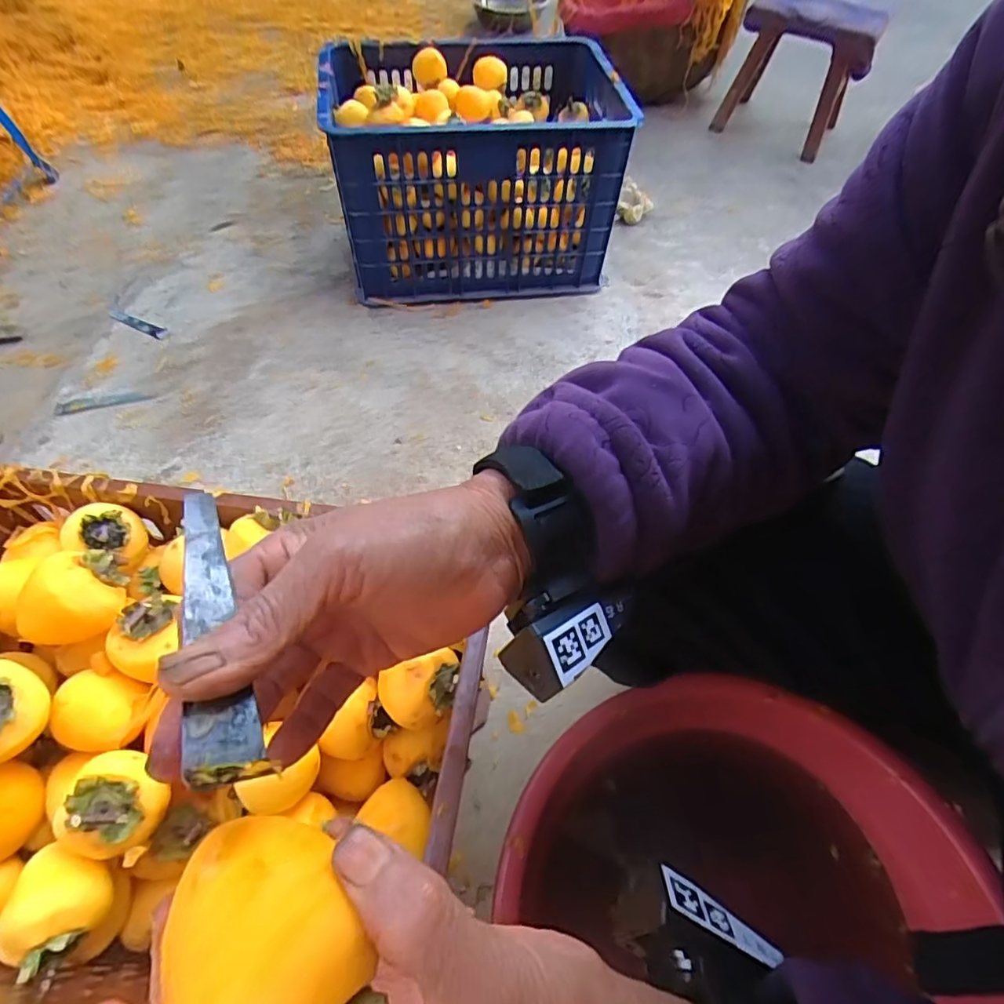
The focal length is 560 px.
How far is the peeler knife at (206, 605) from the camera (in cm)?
19.5
